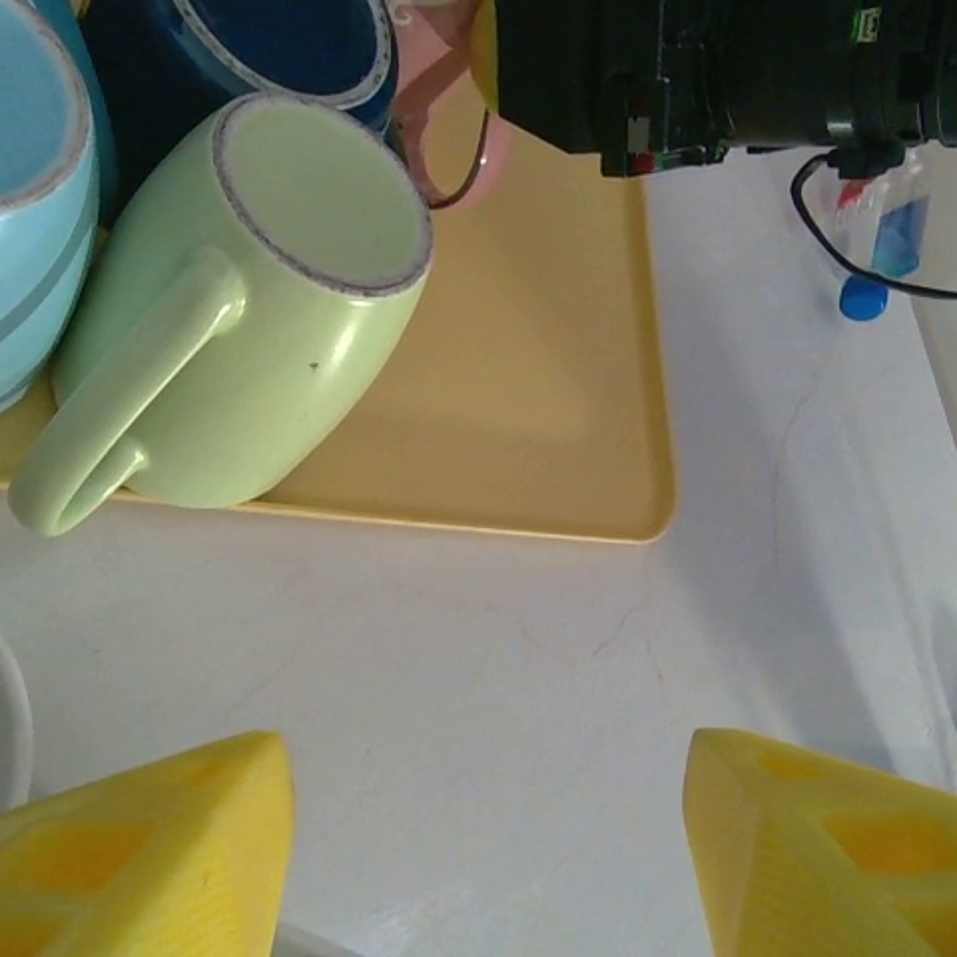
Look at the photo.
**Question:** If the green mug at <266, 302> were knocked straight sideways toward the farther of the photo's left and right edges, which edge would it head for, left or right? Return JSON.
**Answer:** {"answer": "right"}

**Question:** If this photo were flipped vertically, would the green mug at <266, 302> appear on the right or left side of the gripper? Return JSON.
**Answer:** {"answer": "left"}

